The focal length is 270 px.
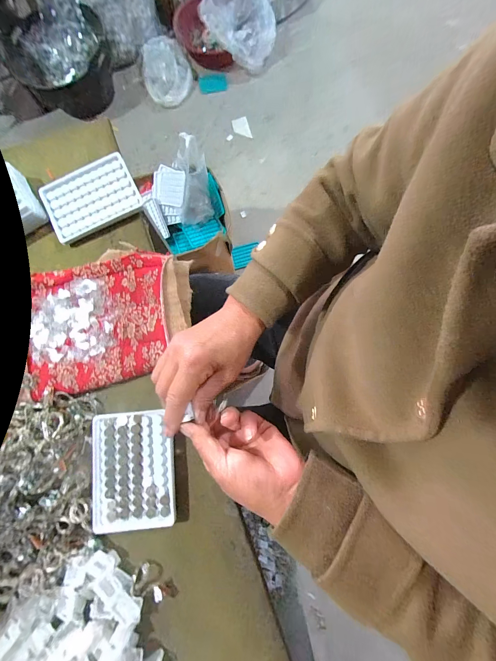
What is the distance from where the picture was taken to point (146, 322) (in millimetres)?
358

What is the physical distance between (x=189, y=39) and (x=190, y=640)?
6.387 feet

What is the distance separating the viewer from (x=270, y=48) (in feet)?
4.048

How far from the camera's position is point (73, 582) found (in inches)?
11.74

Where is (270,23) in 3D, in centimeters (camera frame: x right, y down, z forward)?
(9.7, -134.9, 120.3)

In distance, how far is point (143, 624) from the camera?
0.987 feet

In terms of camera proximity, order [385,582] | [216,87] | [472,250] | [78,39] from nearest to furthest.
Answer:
[472,250], [385,582], [78,39], [216,87]

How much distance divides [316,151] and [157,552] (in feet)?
4.851

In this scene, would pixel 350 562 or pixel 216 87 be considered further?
pixel 216 87

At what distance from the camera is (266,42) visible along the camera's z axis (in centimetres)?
121.4

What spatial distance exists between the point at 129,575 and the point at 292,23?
79.26 inches

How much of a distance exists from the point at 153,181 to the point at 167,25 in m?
0.985

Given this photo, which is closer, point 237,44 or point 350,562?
point 350,562

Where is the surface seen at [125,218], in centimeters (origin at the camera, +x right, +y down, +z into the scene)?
(-17.9, -16.5, 40.1)

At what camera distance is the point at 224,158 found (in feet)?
3.859

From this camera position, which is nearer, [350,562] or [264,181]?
[350,562]

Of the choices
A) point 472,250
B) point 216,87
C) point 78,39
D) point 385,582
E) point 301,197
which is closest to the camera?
point 472,250

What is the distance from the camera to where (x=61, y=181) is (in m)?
0.400

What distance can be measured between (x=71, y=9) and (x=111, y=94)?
262 mm

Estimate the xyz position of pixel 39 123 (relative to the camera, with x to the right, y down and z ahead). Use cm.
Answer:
(-100.9, -100.3, 132.2)

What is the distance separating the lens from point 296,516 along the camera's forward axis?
22.3cm

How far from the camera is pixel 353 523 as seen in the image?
223 mm

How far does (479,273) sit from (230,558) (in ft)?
1.239
